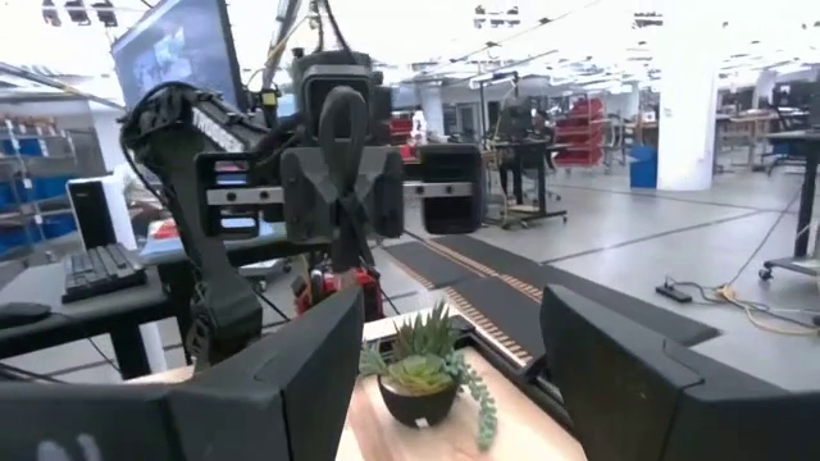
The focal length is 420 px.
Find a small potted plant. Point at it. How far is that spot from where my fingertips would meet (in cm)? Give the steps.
Where the fingertips would meet: at (455, 302), depth ≈ 10.9 cm
Small potted plant: at (423, 373), depth ≈ 49.6 cm
Forward = object depth - fingertip depth = 49.6 - 10.9 = 38.7 cm
Right of the fingertips ≈ -0.1 cm
Down from the fingertips ≈ 15.1 cm
Total distance = √(forward² + right² + down²) = √(38.7² + (-0.1)² + 15.1²) = 41.5 cm
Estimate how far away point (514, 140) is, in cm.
497.1
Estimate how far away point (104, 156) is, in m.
4.86
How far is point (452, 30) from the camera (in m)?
5.41
